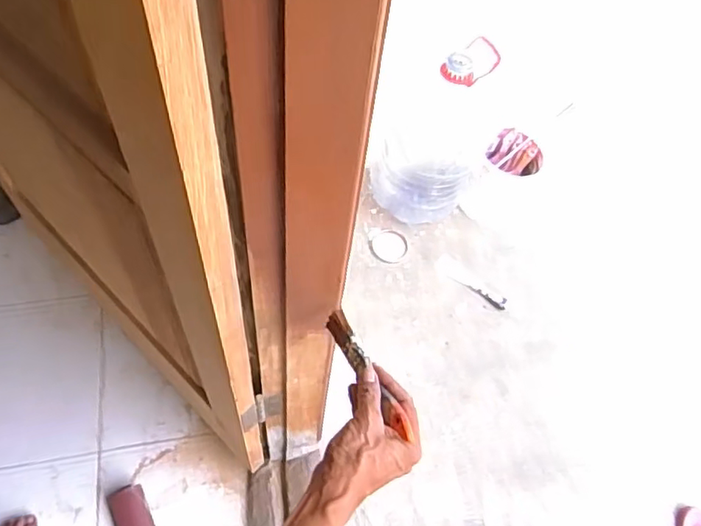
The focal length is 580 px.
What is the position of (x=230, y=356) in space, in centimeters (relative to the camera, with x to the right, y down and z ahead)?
(-14.4, 11.2, 69.5)

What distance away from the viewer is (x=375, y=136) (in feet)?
4.700

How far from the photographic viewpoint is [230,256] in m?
0.540

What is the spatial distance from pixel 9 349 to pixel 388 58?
3.705 feet

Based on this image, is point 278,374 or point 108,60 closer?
point 108,60

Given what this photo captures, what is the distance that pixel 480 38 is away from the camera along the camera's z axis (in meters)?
1.424

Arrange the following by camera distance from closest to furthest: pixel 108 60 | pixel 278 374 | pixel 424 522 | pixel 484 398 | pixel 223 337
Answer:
1. pixel 108 60
2. pixel 223 337
3. pixel 278 374
4. pixel 424 522
5. pixel 484 398

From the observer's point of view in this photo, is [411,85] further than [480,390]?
Yes

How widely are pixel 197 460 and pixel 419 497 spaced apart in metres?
0.473

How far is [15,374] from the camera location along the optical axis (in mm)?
1311

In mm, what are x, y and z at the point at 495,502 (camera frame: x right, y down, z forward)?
(289, 474, 1145)

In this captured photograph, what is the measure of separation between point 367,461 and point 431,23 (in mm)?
1200

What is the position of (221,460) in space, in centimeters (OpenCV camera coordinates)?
(-27.7, 42.2, 123.6)

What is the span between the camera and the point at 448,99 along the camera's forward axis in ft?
4.836

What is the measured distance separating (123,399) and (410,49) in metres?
1.074

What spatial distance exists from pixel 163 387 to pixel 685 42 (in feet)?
7.038

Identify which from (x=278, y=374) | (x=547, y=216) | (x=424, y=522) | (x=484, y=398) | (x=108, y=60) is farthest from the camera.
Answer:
(x=547, y=216)

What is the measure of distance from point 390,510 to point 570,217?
2.652 feet

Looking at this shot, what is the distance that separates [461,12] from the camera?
4.584 feet

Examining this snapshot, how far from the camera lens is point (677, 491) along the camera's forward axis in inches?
47.84

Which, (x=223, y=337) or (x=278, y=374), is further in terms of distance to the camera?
(x=278, y=374)

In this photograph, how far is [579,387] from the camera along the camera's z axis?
51.12 inches

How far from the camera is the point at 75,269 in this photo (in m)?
1.421
